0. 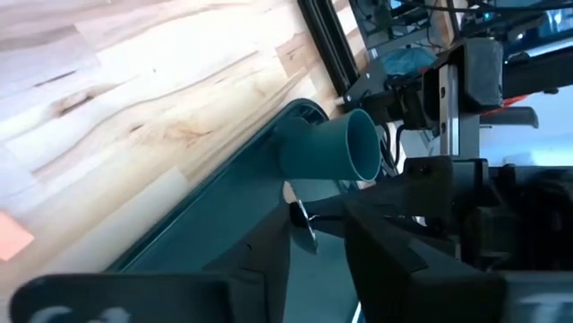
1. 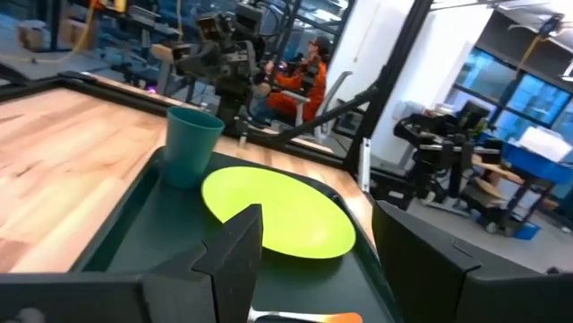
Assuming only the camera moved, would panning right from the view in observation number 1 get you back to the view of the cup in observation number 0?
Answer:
no
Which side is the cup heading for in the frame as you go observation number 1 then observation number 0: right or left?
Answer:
right
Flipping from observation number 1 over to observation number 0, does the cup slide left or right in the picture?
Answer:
right
